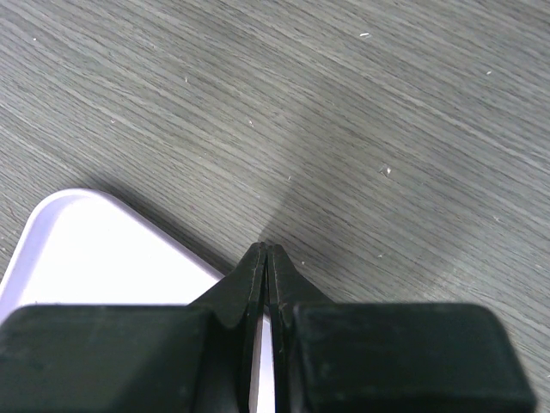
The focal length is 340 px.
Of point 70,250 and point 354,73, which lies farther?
point 70,250

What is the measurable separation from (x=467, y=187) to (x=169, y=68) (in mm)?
136

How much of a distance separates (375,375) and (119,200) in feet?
0.51

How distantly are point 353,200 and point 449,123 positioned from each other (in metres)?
0.05

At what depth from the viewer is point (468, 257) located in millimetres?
133

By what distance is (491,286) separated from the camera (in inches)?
5.23

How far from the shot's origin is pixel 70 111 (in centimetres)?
16.6

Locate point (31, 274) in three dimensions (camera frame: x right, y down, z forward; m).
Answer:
(-0.128, 0.034, 0.179)

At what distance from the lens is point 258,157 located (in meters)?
0.15

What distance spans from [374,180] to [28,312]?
0.13 metres

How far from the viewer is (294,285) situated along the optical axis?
0.10 meters

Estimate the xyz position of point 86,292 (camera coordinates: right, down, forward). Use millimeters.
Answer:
(-96, 43, 174)

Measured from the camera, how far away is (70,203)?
6.51 inches

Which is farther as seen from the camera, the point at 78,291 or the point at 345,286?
the point at 78,291

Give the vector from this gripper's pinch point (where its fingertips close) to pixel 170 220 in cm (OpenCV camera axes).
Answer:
(-4.5, -1.3, 1.2)

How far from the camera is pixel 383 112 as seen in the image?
134 mm

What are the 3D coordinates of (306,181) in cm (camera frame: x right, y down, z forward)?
(1.5, -1.2, 14.4)

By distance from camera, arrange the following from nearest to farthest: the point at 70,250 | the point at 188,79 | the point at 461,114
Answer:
the point at 461,114 < the point at 188,79 < the point at 70,250

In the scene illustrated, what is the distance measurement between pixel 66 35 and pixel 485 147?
0.19m

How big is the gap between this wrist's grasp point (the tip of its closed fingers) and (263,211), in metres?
0.02

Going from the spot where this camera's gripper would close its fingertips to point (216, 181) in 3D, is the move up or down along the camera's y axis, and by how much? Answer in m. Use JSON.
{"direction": "up", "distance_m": 0.031}

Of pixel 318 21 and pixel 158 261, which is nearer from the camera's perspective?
pixel 318 21

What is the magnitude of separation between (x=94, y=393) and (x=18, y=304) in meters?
0.20

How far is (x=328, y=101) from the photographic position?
0.14 metres

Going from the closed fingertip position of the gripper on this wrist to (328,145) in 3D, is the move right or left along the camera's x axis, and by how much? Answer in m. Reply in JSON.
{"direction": "right", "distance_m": 0.026}

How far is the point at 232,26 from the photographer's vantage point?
0.467 feet

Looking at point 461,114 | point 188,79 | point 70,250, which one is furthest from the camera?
point 70,250
